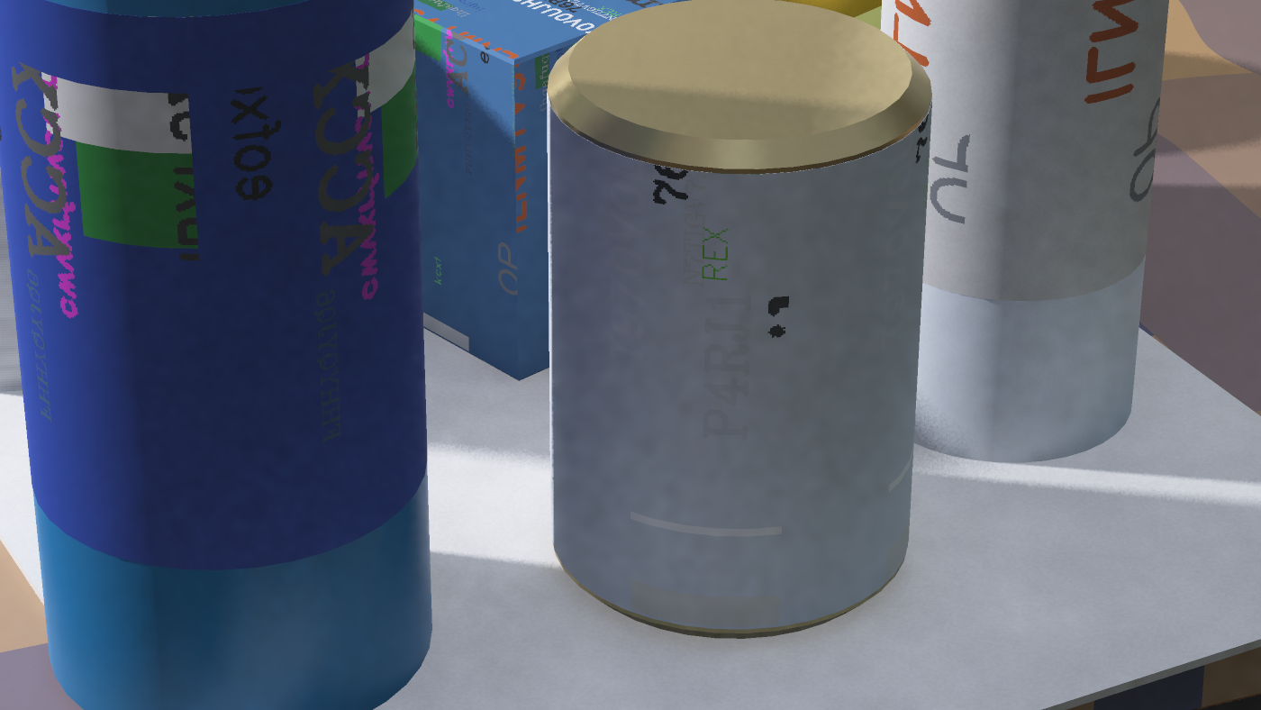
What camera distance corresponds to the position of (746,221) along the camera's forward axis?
1.988ft

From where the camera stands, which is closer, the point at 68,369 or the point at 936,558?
the point at 68,369

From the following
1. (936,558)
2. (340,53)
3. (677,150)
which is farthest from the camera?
(936,558)

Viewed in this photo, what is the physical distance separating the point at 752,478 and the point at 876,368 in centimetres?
3.2

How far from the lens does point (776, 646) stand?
0.654 m

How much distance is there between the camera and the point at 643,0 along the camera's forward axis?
0.736 metres

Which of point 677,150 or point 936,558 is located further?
point 936,558

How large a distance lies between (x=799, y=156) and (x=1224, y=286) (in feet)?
0.723

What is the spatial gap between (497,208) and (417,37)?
4.2cm

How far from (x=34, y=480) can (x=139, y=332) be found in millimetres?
57

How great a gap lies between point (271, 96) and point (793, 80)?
0.370 ft

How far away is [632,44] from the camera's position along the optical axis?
639 mm

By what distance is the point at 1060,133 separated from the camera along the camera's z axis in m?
0.677

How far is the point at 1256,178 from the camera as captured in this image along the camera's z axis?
0.843m

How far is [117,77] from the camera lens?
0.557 meters

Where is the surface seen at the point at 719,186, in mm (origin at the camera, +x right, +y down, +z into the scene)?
(16, -31, 603)

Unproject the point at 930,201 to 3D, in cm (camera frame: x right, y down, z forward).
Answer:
(6.3, -3.2, 69.3)

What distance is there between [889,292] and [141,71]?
0.509ft

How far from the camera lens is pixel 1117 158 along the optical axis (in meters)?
0.687

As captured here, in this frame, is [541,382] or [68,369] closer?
[68,369]

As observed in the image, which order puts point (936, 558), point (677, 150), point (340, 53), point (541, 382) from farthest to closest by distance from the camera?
point (541, 382), point (936, 558), point (677, 150), point (340, 53)

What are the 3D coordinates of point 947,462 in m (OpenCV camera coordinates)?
(0.069, 0.023, 0.716)

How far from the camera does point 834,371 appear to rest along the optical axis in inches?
24.68
